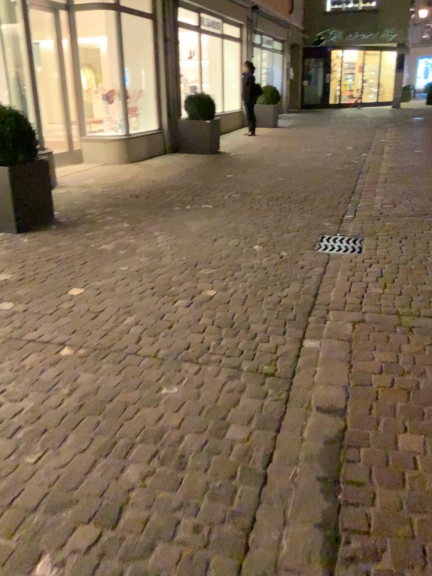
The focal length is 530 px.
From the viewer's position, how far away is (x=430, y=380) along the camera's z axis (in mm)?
2418

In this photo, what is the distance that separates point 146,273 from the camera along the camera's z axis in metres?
3.80

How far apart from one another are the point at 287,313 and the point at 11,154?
2.92 metres

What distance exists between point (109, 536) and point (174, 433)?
522 mm

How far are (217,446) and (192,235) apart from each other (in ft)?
9.35

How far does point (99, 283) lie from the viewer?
3610 mm

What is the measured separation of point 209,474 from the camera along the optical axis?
189 centimetres

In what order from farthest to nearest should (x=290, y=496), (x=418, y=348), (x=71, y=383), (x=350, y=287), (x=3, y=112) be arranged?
(x=3, y=112)
(x=350, y=287)
(x=418, y=348)
(x=71, y=383)
(x=290, y=496)

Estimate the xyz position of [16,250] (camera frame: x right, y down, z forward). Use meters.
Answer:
(-1.59, -0.30, 4.25)

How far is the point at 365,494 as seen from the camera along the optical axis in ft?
5.85

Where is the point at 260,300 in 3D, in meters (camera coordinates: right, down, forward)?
(0.28, 0.08, 3.35)

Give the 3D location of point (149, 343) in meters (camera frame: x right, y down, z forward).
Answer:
(-0.35, 0.29, 2.81)

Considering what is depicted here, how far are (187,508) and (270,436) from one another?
0.48 m

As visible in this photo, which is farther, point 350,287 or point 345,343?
point 350,287

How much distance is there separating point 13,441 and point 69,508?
0.45 meters

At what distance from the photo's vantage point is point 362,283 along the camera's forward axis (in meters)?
3.61

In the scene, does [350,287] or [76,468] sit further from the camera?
[350,287]

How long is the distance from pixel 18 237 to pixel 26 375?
93.4 inches

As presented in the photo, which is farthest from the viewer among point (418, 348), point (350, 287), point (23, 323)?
point (350, 287)

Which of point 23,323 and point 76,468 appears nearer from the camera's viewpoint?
point 76,468

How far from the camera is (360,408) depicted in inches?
88.7

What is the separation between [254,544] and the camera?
5.31ft

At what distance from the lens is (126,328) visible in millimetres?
2974
